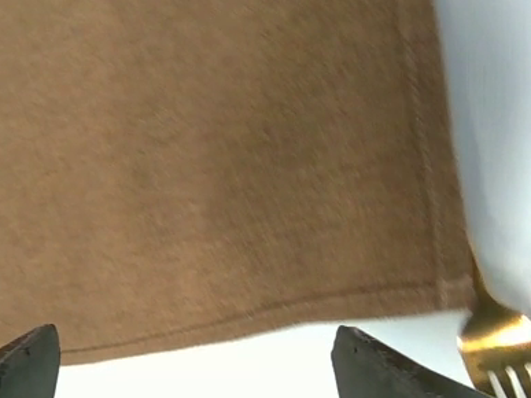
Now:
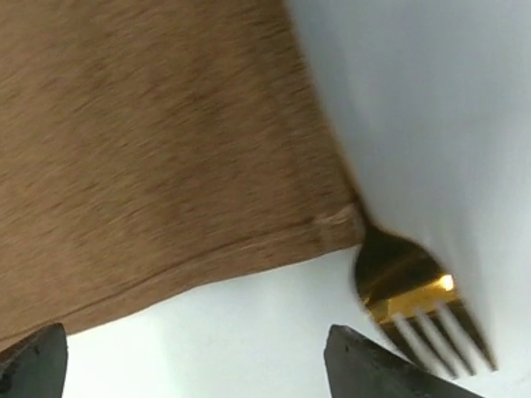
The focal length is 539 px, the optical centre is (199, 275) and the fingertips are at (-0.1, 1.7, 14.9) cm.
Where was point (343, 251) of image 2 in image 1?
[455, 316]
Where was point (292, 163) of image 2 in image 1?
[423, 232]
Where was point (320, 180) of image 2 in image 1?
[447, 250]
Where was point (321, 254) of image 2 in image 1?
[436, 315]
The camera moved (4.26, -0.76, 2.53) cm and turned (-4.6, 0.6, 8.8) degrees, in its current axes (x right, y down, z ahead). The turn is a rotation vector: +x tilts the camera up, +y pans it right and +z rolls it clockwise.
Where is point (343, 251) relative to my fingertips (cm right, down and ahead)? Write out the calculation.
Match in image 1: (455, 316)
Lens distortion: small
With the camera's turn undone = (455, 316) rotated by (4.6, -0.6, -8.8) degrees = (448, 234)
Disparity in x = 448 - 343 = 105 px
Pixels from centre = 448 - 199 = 249 px
Depth = (focal length * move right - pixels from centre * move ahead) / disparity = (539 * 4.26 - 249 * 2.53) / 105 = (2296.14 - 629.97) / 105 = 1666.17 / 105 = 15.9 cm
Right of the camera = (x - centre x) * depth / focal length = (343 - 199) * 15.9 / 539 = 4.2 cm
Down from the camera = (y - centre y) * depth / focal length = (251 - 275) * 15.9 / 539 = -0.7 cm
Offset = (right, down, depth) - fingertips = (4.2, -0.7, 15.9) - (-0.1, 1.7, 14.9) = (4.3, -2.4, 1.0) cm
Between the fingers? no
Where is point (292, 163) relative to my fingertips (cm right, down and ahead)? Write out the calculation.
Match in image 1: (423, 232)
Lens distortion: small
With the camera's turn undone = (423, 232) rotated by (4.6, -0.6, -8.8) degrees = (407, 155)
Disparity in x = 407 - 292 = 115 px
Pixels from centre = 407 - 199 = 208 px
Depth = (focal length * move right - pixels from centre * move ahead) / disparity = (539 * 4.26 - 208 * 2.53) / 115 = (2296.14 - 526.24) / 115 = 1769.9 / 115 = 15.4 cm
Right of the camera = (x - centre x) * depth / focal length = (292 - 199) * 15.4 / 539 = 2.7 cm
Down from the camera = (y - centre y) * depth / focal length = (163 - 275) * 15.4 / 539 = -3.2 cm
Offset = (right, down, depth) - fingertips = (2.7, -3.2, 15.4) - (-0.1, 1.7, 14.9) = (2.8, -4.9, 0.5) cm
Between the fingers? no
